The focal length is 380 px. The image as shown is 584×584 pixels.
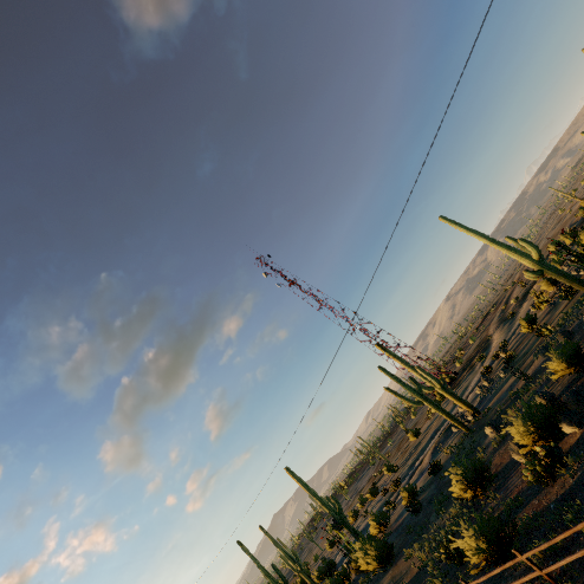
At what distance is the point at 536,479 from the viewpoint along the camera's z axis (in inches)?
529

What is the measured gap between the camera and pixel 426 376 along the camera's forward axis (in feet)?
110

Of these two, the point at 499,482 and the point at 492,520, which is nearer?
the point at 492,520

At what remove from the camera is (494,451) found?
21994 mm

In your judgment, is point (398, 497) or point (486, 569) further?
point (398, 497)

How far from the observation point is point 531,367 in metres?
28.0

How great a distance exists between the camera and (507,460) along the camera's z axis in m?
19.1

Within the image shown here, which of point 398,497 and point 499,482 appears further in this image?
point 398,497

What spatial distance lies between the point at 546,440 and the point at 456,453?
15964 millimetres

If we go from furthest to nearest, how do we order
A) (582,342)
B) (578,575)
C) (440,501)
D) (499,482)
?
(440,501) > (582,342) > (499,482) > (578,575)

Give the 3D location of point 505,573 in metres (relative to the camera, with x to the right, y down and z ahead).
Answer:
(6.33, 8.46, 11.73)

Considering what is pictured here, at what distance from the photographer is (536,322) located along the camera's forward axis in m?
37.6

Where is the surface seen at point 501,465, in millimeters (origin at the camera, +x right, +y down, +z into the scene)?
(10255, 8574, 19356)

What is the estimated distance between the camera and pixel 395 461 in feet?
262

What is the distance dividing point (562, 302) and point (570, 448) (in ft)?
85.6

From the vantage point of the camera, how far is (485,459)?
72.4 feet

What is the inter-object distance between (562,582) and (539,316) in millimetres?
37114

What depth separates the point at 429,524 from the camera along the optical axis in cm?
2323

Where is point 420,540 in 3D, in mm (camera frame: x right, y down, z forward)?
(7384, 14550, 22498)

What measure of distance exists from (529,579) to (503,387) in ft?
78.0

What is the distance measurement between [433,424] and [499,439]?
45.9 meters

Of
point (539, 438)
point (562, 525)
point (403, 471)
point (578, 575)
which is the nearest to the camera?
point (578, 575)

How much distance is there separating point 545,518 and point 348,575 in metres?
25.1
